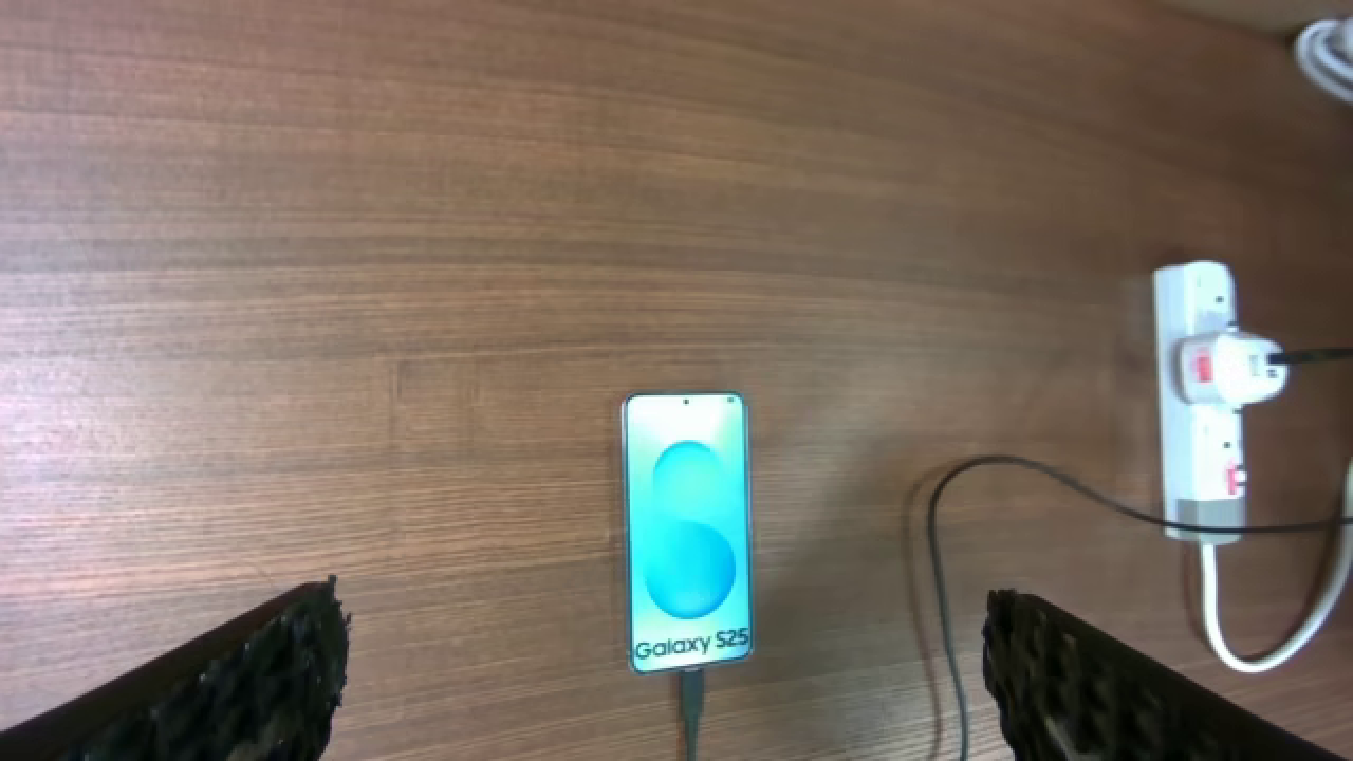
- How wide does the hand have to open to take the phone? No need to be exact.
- 0.07 meters.
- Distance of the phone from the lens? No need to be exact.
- 0.37 meters.
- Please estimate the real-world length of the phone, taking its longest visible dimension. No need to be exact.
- 0.14 meters.
